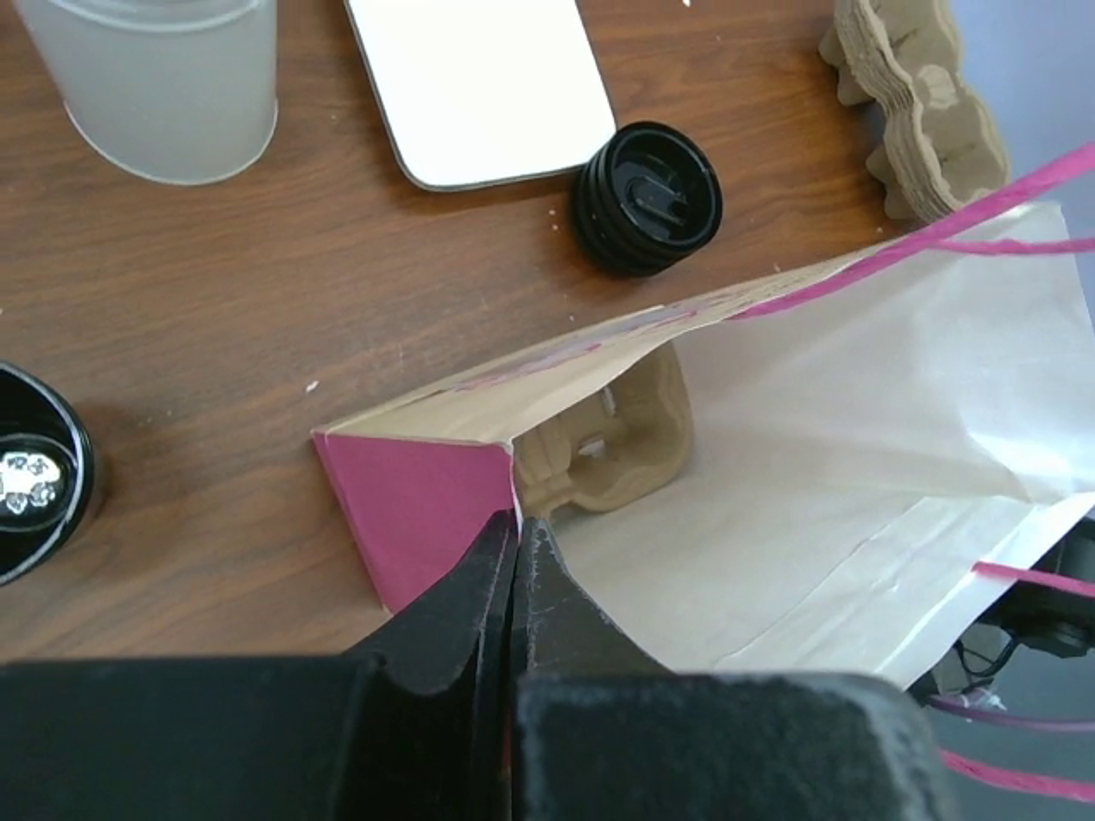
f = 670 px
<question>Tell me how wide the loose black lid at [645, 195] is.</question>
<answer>~4.0 inches</answer>
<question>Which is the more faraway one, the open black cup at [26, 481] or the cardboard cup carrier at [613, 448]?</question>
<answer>The cardboard cup carrier</answer>
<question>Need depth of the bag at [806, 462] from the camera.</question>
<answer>~14.0 inches</answer>
